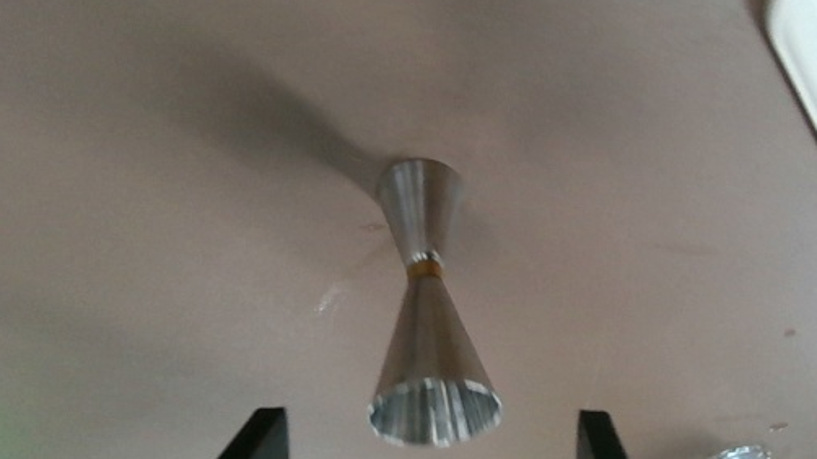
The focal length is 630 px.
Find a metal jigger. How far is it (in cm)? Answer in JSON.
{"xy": [423, 313], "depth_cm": 24.5}
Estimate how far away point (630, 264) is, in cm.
36.3
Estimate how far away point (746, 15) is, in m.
0.251
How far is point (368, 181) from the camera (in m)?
0.292
